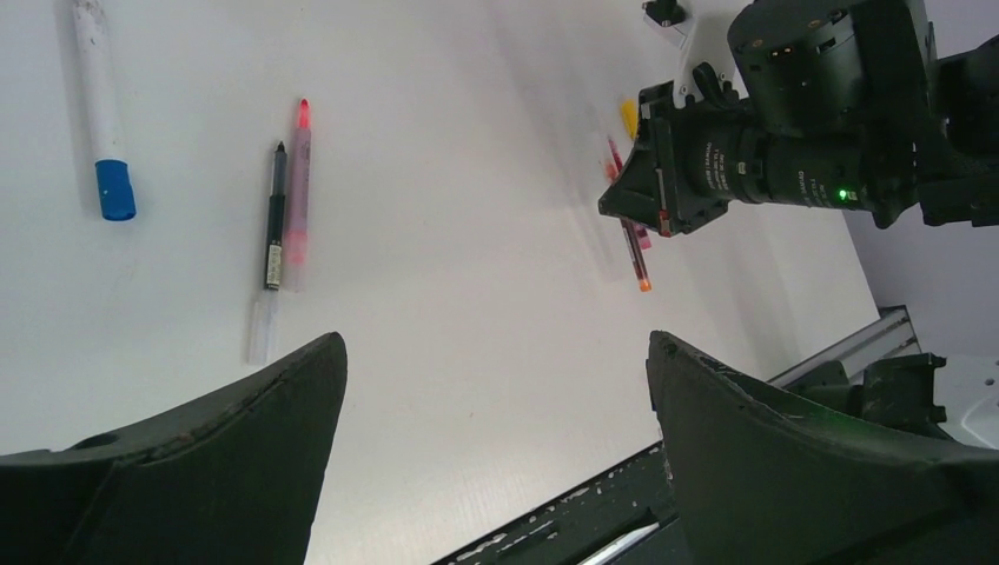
Sweeping across the image from its right edge, which of the red-tipped pen located at 298,187 or the whitish pen located at 94,82 would the gripper draw level with first?
the red-tipped pen
An arrow in the image starts at the red-tipped pen located at 298,187 and ends at the blue cap located at 114,187. Ignoring vertical movement, which way does it point, left or right?
left
If you scatter-plot the objects' pixel coordinates on matplotlib's default y-up axes without inverting them, which of the whitish pen located at 94,82 or the blue cap located at 114,187 is plotted lower?
the whitish pen
The gripper is over the blue cap located at 114,187 and must go to the black pen located at 273,224. Which way across the image should it move, left or right?
right
Making a two-panel strip of the black pen located at 273,224 and the whitish pen located at 94,82 arranged as they are in the photo, which panel goes on the right, the black pen located at 273,224 or the whitish pen located at 94,82?
the black pen
Treated as a south-up map, would the red-tipped pen located at 298,187 lie to the south of the whitish pen located at 94,82?
no
